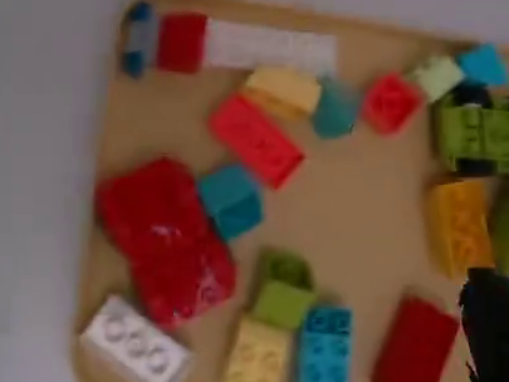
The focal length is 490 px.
the orange block at [461, 226] overall length (cm) ... 7
farther target (the yellow block at [257, 358], the tray) ... tray
range the tray at [366, 234] to the red block at [414, 353] (cm) ... 8
distance from camera to the light blue block at [324, 358] (cm) ... 30
the orange block at [461, 226] depth estimate (cm) ... 34
